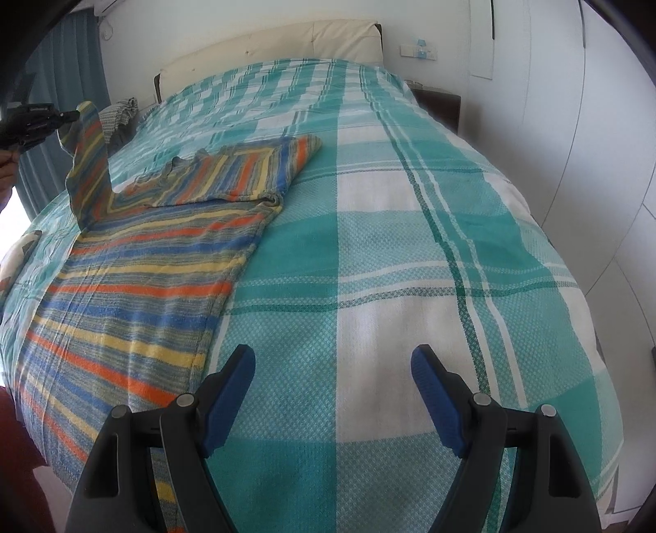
Point x=288, y=287 — depth? In mm, please. Roughly is fine. Say it as you would aloud. one hundred sixty-eight millimetres
What distance separates point x=353, y=432 from point x=288, y=287? In mm, please. Roughly is fine. Say it as you would aloud. one hundred one millimetres
Which of the two, point x=384, y=129 or point x=353, y=432, is further from the camera? point x=384, y=129
